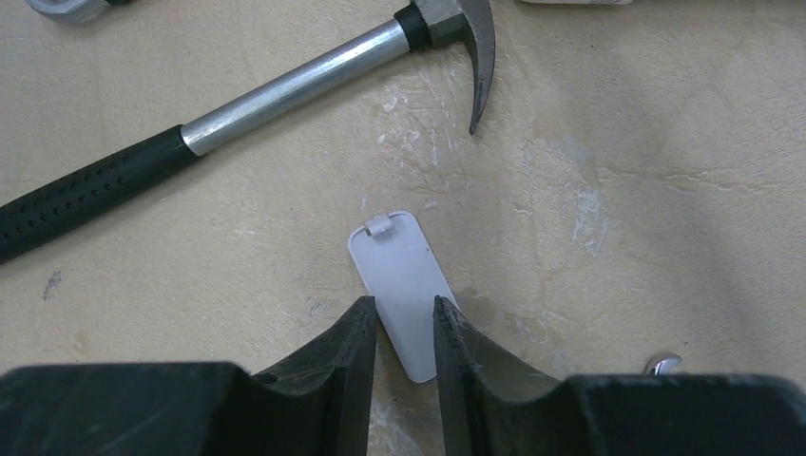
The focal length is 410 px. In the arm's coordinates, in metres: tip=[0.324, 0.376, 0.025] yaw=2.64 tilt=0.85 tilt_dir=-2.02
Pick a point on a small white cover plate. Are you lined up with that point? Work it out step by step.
Small white cover plate: at (399, 266)
Spot straight below the gripper: (406, 304)
Gap right in the picture ≈ -0.002 m
Gap up in the picture ≈ 0.015 m
Picture right, in the arm's axes = (cos(yaw), sin(yaw)) = (cos(2.64), sin(2.64)) = (-0.877, 0.481)
Picture up, in the arm's axes = (-sin(yaw), cos(yaw)) = (-0.481, -0.877)
Move = gap right · picture right + gap up · picture up = -0.002 · (-0.877, 0.481) + 0.015 · (-0.481, -0.877) = (-0.005, -0.014) m
New position = tip + move = (0.324, 0.376) + (-0.005, -0.014) = (0.319, 0.362) m
Length of the move = √((-0.005)² + (-0.014)²) = 0.015 m
Lined up (within 0.02 m)? 0.015 < 0.02, so yes
